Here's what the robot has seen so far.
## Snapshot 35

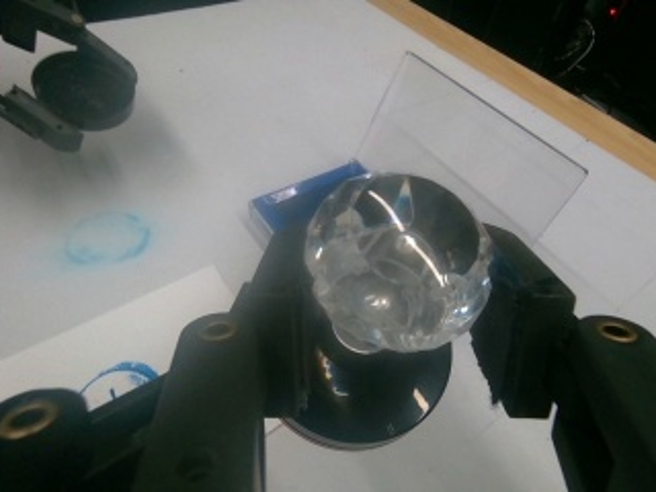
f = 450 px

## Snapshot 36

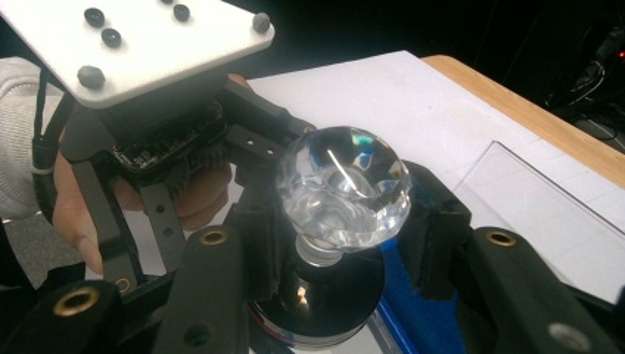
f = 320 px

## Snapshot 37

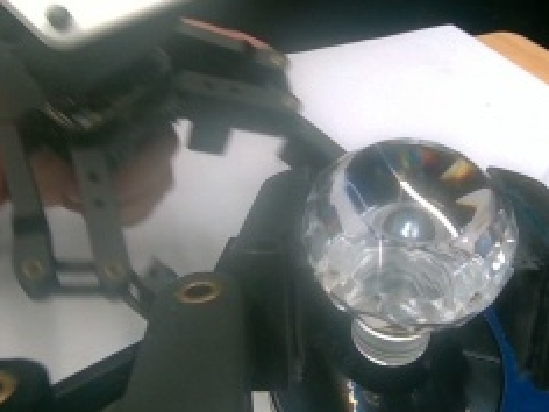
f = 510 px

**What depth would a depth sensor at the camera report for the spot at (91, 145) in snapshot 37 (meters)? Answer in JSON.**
{"value_m": 0.188}

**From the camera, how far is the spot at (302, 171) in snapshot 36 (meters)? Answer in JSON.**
{"value_m": 0.084}

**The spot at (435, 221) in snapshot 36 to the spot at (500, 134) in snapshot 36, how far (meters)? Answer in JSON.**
{"value_m": 0.381}

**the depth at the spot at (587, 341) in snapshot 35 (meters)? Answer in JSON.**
{"value_m": 0.065}

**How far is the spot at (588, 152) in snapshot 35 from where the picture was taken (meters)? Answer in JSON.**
{"value_m": 0.380}

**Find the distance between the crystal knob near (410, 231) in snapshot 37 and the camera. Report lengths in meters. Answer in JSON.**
{"value_m": 0.074}

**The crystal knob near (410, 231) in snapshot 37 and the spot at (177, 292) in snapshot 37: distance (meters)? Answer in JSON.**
{"value_m": 0.034}

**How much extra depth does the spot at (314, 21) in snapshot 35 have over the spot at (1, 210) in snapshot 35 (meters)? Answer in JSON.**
{"value_m": 0.221}

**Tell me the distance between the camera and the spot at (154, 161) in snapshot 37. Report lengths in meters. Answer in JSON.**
{"value_m": 0.230}

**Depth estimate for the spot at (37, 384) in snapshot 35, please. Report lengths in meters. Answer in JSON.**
{"value_m": 0.220}

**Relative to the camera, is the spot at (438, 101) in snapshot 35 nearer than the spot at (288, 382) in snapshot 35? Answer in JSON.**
{"value": false}

